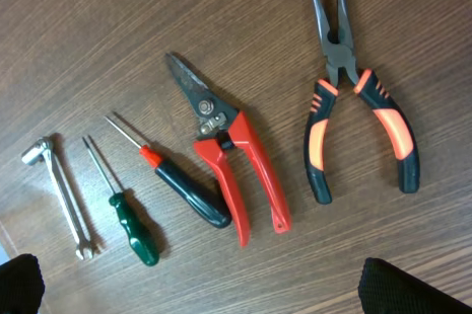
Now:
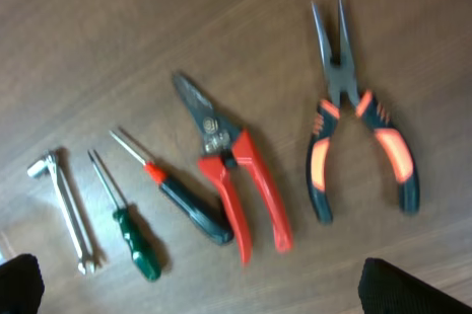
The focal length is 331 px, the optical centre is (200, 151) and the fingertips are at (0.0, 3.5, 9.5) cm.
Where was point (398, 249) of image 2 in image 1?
[397, 227]
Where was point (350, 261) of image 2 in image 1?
[349, 241]
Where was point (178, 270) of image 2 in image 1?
[176, 254]
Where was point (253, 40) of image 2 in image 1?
[248, 16]
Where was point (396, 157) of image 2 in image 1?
[395, 136]
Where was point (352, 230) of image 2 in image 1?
[351, 209]
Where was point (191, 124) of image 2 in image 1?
[186, 105]
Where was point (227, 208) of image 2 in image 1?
[225, 190]
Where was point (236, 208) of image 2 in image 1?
[233, 190]
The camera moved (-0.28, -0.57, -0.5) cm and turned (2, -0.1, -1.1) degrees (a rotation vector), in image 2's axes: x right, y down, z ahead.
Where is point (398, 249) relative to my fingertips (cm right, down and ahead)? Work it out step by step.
Match in image 1: (397, 227)
Lens distortion: small
Corrected for the turn = (397, 227) rotated by (-2, 0.1, 1.1) degrees = (398, 243)
Parallax in y = 243 - 249 = -6 px, too small to triangulate
Estimated depth ≈ 24.4 cm
Right of the camera ≈ 14.8 cm
Down from the camera ≈ 7.3 cm
Offset = (right, down, depth) - fingertips = (14.8, 7.3, 24.4) - (0.0, 3.5, 9.5) = (14.8, 3.8, 14.9) cm
Is that point where the fingertips would close? no
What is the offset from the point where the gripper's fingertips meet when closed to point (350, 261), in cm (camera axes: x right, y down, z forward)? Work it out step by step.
Match in image 1: (349, 241)
Lens distortion: small
Corrected for the turn = (349, 241) rotated by (-2, 0.1, 1.1) degrees = (349, 257)
Parallax in y = 257 - 261 = -4 px, too small to triangulate
Estimated depth ≈ 25.6 cm
Right of the camera = (x - centre x) · depth / focal length = (350 - 200) · 25.6 / 331 = 11.6 cm
Down from the camera = (y - centre y) · depth / focal length = (261 - 151) · 25.6 / 331 = 8.5 cm
Offset = (right, down, depth) - fingertips = (11.6, 8.5, 25.6) - (0.0, 3.5, 9.5) = (11.6, 5.0, 16.1) cm
Is that point where the fingertips would close? no
